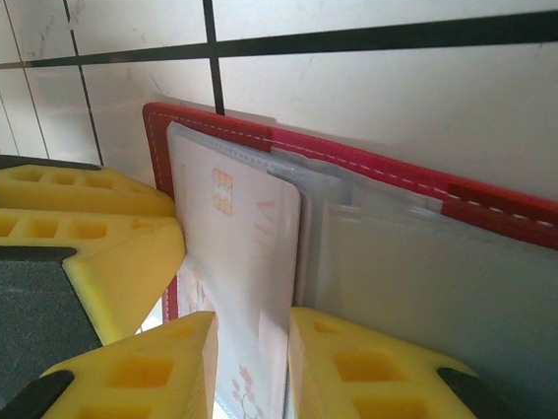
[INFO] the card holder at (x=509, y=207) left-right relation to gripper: Right.
